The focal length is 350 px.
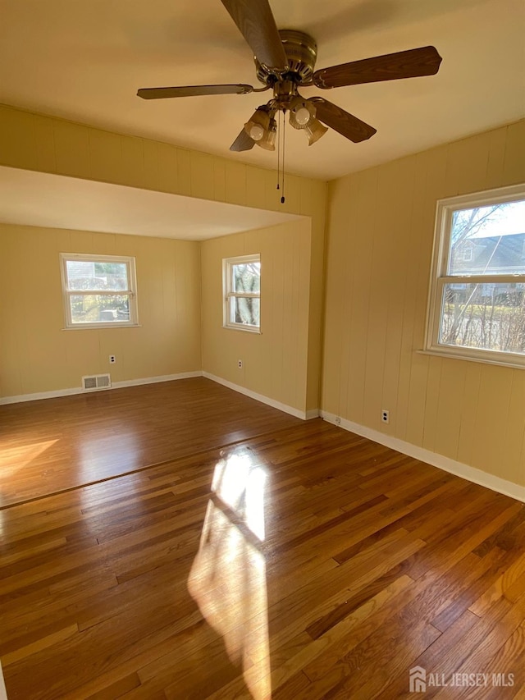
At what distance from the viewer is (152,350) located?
5.64m

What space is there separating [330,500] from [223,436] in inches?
56.0

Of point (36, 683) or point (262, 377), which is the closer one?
point (36, 683)

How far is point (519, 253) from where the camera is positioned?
2422 millimetres

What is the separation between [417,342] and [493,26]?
2056 mm

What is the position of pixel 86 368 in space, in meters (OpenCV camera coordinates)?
(-2.56, 0.27, 5.09)

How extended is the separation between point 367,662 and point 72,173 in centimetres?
320

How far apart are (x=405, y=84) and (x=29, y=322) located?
4.85 metres

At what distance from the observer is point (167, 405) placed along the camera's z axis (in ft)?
14.9

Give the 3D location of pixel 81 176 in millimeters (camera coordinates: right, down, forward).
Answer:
(-1272, -1223, 2459)

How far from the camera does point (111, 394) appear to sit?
5047 millimetres

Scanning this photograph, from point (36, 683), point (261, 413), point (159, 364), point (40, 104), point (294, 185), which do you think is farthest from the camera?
point (159, 364)

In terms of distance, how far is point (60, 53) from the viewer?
1.70m

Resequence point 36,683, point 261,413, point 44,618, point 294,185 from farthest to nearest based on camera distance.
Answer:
point 261,413 > point 294,185 > point 44,618 > point 36,683

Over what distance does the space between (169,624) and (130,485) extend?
1.28 metres

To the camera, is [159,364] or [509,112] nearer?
[509,112]

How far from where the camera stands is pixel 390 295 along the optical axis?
3.22 metres

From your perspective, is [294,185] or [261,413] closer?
[294,185]

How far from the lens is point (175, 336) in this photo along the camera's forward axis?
5832 millimetres

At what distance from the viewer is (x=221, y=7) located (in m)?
1.42

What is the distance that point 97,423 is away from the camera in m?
3.94

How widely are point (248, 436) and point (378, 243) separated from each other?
228 centimetres

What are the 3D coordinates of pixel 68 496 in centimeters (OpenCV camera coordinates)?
(-140, 106, 253)
